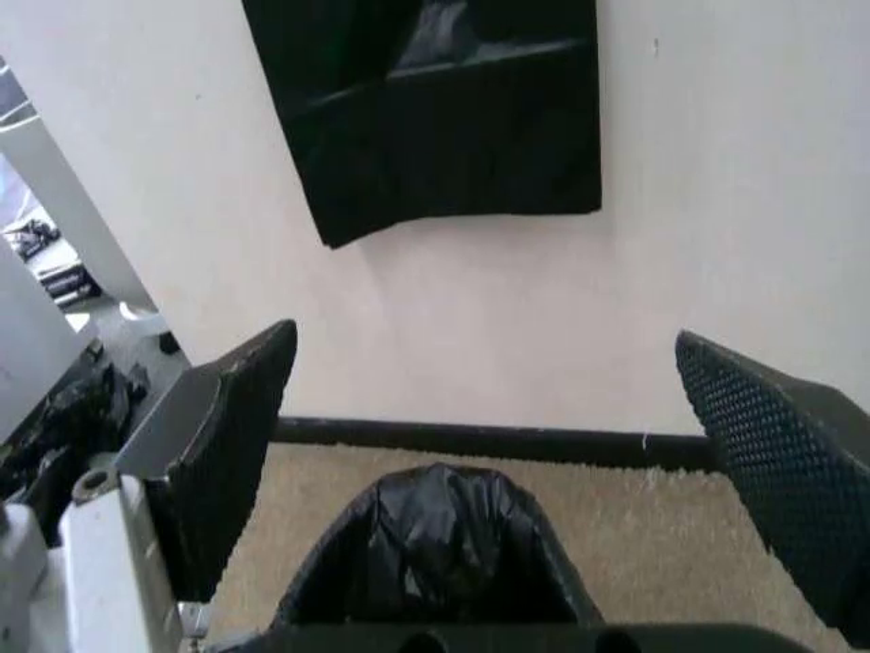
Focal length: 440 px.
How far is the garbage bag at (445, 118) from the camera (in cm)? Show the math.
True size ≈ 30.4 cm
Edge pixels: (282, 123), (597, 115)
Size in pixels = √((597 − 282)² + (123 − 115)²) = 315 px
Depth = focal length × true size ÷ size in pixels = 440 × 30.4 ÷ 315 = 42.5 cm
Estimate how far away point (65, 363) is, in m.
1.137
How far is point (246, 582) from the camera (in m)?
0.703
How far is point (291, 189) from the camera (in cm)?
56.3
